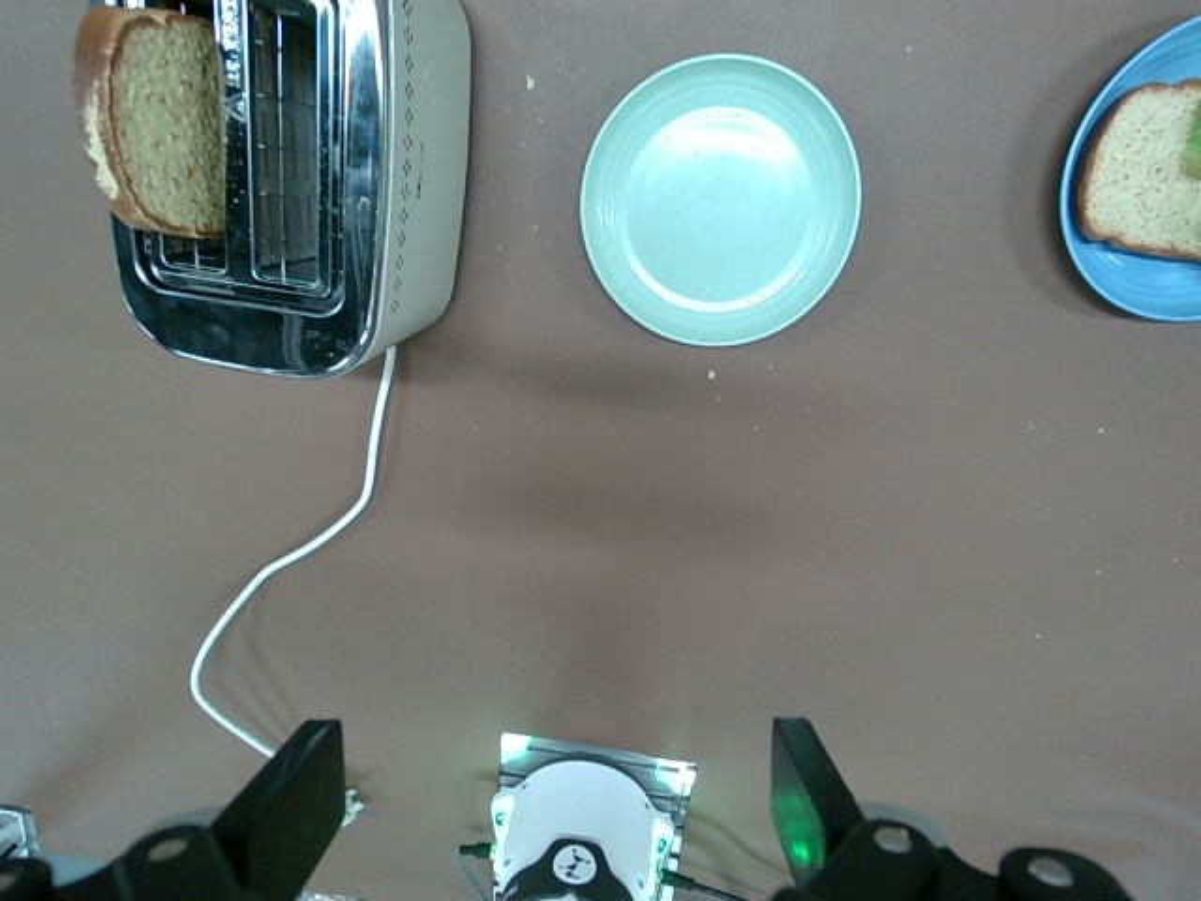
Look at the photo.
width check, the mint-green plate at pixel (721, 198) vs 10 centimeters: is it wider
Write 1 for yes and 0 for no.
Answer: 1
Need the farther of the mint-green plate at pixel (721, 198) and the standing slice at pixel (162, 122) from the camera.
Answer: The mint-green plate.
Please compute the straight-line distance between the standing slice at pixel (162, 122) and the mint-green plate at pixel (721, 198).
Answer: 35.1 centimeters.
